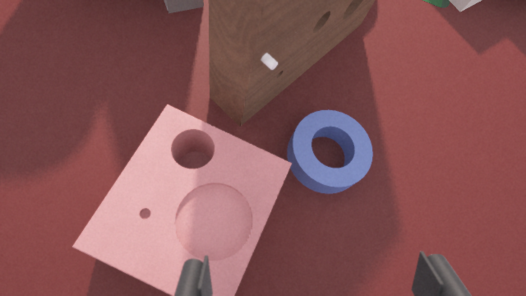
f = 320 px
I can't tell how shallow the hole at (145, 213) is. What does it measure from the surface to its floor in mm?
3 mm.

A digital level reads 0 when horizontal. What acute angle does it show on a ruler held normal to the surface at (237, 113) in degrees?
0 degrees.

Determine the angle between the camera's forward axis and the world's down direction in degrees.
23 degrees.

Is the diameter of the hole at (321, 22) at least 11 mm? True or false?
True.

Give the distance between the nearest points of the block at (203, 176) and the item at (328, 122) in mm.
12 mm.

